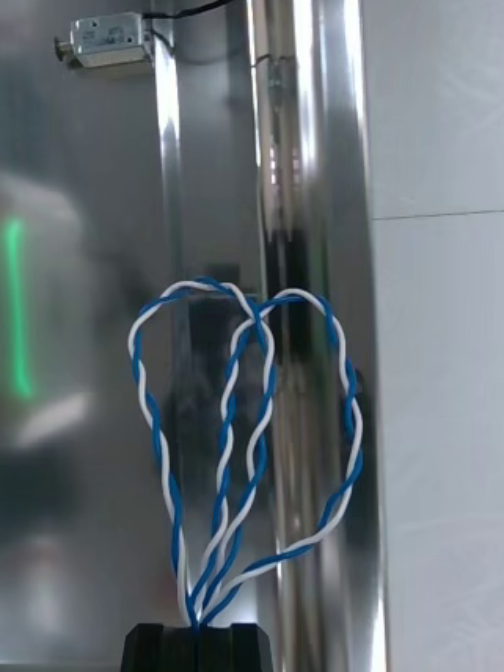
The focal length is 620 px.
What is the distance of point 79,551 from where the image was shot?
0.198 metres

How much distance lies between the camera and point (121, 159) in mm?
191

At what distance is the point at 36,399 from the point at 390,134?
0.138 m

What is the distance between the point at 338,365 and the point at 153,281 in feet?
0.205

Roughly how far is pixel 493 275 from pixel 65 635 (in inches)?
7.06

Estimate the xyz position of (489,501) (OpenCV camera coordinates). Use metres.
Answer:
(0.073, 0.052, 0.198)

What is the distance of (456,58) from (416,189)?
4.0 cm

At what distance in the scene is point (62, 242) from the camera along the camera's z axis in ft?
0.633

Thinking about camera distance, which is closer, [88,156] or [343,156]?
[343,156]

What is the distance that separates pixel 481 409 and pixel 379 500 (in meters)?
0.046

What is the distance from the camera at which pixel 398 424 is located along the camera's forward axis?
0.197 m

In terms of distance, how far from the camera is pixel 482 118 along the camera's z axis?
0.191m

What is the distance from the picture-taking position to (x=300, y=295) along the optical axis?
0.600 feet

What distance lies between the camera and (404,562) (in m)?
0.200

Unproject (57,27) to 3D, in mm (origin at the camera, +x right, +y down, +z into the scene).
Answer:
(-61, -97, 190)

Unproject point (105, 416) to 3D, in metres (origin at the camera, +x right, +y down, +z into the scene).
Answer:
(-0.047, 0.026, 0.196)

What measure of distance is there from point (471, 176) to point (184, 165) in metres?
0.087

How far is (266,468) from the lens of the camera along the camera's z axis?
0.196 metres

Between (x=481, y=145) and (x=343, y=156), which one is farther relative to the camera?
(x=481, y=145)

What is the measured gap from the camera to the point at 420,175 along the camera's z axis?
192 mm
